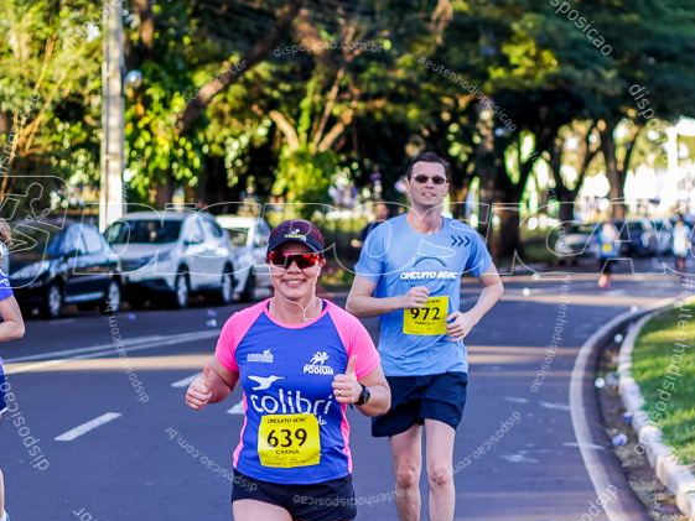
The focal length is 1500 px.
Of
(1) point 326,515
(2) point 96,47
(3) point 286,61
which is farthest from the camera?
(3) point 286,61

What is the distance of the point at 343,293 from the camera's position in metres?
30.4

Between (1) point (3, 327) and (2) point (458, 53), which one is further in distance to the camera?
(2) point (458, 53)

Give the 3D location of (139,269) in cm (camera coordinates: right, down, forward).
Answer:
(-380, 16, 2741)

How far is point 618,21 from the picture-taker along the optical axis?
44.7 m

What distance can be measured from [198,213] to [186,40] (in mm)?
5876

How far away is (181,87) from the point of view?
3254cm

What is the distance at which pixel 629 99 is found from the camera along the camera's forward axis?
4959cm

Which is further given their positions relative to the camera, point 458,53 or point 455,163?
point 455,163

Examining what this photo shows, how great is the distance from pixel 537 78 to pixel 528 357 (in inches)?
962

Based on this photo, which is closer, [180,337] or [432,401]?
[432,401]

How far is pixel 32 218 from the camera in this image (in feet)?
88.2

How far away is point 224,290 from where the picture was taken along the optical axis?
29.6 m

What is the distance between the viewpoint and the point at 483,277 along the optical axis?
24.2 feet

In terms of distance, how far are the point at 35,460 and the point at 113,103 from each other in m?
17.7

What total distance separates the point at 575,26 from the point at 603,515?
3652cm

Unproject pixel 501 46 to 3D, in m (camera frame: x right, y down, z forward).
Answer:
(4.33, -6.05, 42.49)

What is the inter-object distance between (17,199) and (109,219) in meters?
1.73

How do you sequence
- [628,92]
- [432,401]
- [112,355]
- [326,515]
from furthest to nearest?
1. [628,92]
2. [112,355]
3. [432,401]
4. [326,515]

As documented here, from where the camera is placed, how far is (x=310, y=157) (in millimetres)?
38582

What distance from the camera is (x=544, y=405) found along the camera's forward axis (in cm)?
1454

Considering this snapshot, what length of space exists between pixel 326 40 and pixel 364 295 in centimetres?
3053

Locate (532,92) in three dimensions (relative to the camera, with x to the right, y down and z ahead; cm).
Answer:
(568, -519, 4634)
